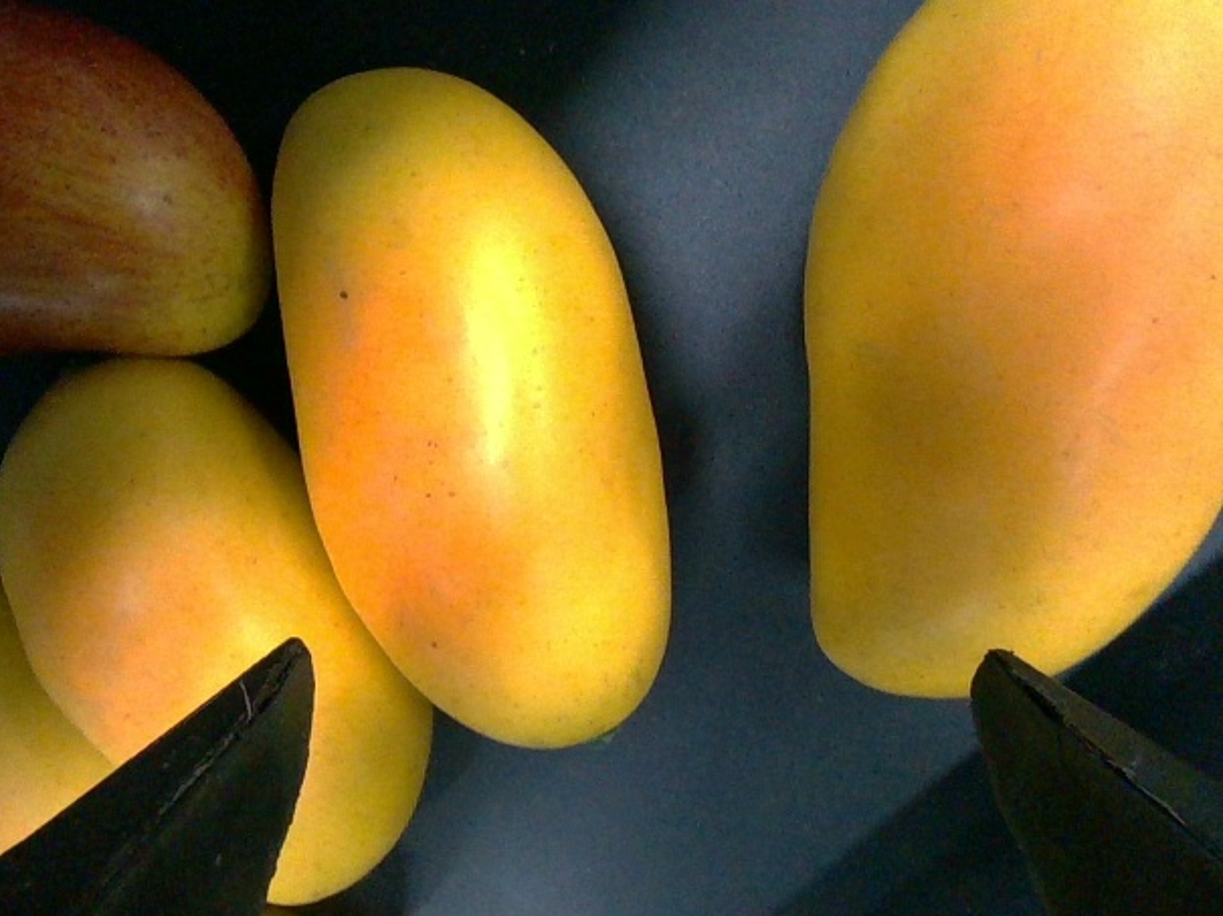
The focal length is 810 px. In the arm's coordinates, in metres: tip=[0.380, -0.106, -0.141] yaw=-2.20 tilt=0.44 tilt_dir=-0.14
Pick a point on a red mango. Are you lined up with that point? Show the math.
Red mango: at (73, 182)
Spot straight below the gripper: (670, 600)
Offset right in the picture ≈ -0.096 m
Offset up in the picture ≈ 0.066 m
Picture right, in the arm's axes = (cos(yaw), sin(yaw)) = (cos(-2.20), sin(-2.20)) = (-0.589, -0.808)
Picture up, in the arm's axes = (-sin(yaw), cos(yaw)) = (0.808, -0.589)
Move = offset right * picture right + offset up * picture up = -0.096 * (-0.589, -0.808) + 0.066 * (0.808, -0.589) = (0.110, 0.039) m
Target = tip + move = (0.380, -0.106) + (0.110, 0.039) = (0.490, -0.067) m
Length of the move = sqrt(0.110^2 + 0.039^2) = 0.117 m
Lined up (within 0.02 m)? 0.117 >= 0.02, so no
